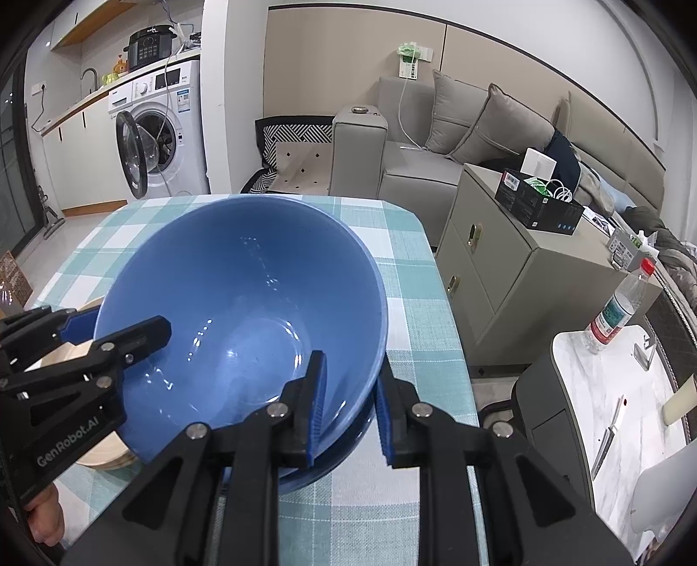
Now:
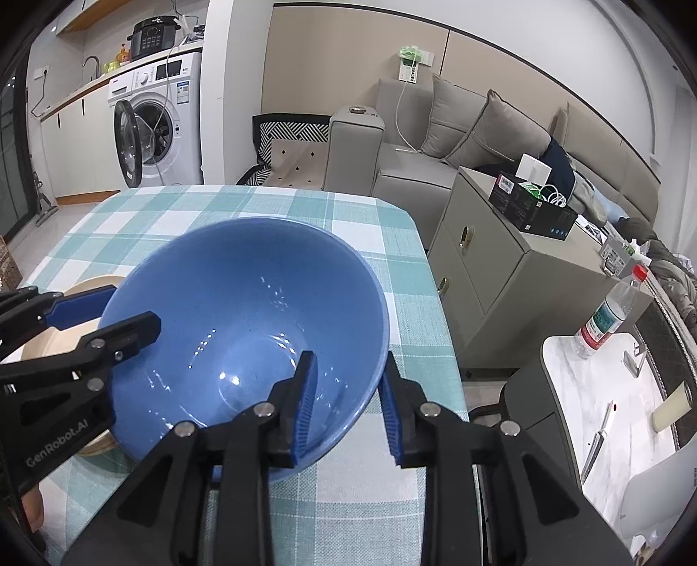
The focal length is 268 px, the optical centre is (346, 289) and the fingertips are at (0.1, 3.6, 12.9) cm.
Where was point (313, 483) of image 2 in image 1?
[329, 488]
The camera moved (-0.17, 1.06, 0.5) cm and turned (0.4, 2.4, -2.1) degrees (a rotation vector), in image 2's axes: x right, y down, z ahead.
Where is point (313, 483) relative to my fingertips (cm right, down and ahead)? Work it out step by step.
Match in image 1: (329, 488)
Lens distortion: too large to triangulate
Depth by eye ≈ 15.6 cm
Right of the camera ≈ -2.3 cm
Down from the camera ≈ 14.1 cm
Offset = (right, down, depth) − fingertips = (-2.3, 14.1, 15.6) − (0.1, 3.6, 12.9) = (-2.4, 10.5, 2.7) cm
Would the fingertips close on that exact spot? no
